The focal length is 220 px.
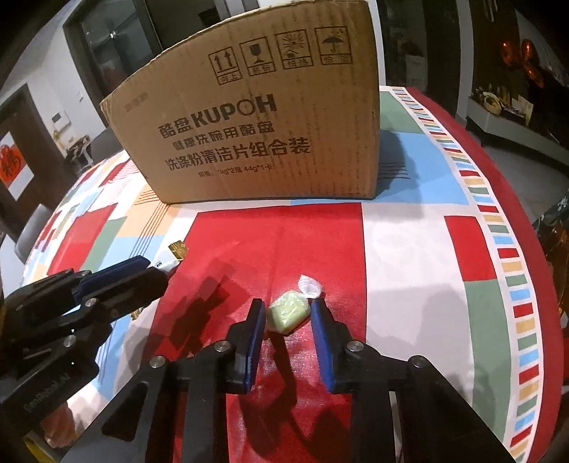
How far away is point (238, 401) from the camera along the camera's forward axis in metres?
0.103

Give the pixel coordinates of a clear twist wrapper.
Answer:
(289,311)

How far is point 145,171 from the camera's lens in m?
0.184

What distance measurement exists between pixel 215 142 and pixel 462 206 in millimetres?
212

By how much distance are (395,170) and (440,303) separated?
134mm

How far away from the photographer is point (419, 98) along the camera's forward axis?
0.301 m

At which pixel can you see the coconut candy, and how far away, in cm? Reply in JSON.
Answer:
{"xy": [174, 255], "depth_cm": 12.0}

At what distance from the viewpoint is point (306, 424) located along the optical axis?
8.9 centimetres

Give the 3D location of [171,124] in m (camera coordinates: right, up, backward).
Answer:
(-0.091, 0.094, -0.135)

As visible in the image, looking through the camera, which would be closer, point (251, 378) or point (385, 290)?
point (251, 378)

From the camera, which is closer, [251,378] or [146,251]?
[251,378]

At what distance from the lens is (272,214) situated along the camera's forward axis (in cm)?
18.4

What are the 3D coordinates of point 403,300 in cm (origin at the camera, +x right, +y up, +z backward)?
(7.1, -3.3, -11.8)

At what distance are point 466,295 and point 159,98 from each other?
0.254m

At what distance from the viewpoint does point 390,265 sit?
0.438ft

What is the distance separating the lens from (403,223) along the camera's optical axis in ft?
0.491

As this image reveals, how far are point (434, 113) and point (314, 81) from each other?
1.001ft

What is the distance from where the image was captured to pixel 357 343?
0.257 ft

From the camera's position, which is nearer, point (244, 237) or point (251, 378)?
point (251, 378)
